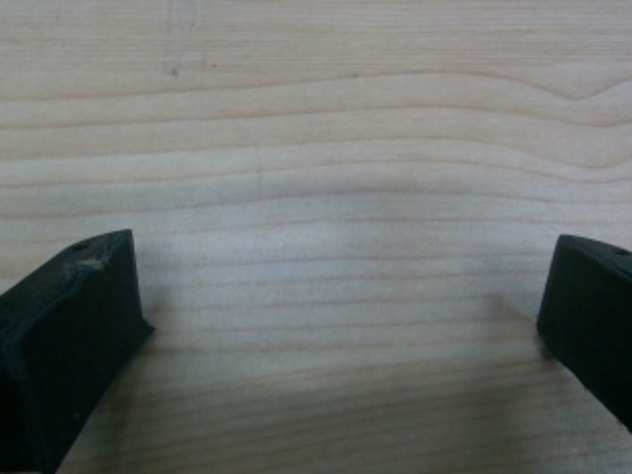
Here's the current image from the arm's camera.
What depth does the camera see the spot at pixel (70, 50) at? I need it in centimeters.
It's about 14.0 centimeters away.
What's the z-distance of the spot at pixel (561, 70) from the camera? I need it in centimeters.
I'd estimate 14.4 centimeters.
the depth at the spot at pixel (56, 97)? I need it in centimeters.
I'd say 13.1 centimeters.
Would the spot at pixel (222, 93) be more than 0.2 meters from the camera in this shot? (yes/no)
no
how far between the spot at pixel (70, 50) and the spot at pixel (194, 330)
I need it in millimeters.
About 107 millimeters, straight-line.
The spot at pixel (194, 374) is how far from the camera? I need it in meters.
Approximately 0.100 meters.
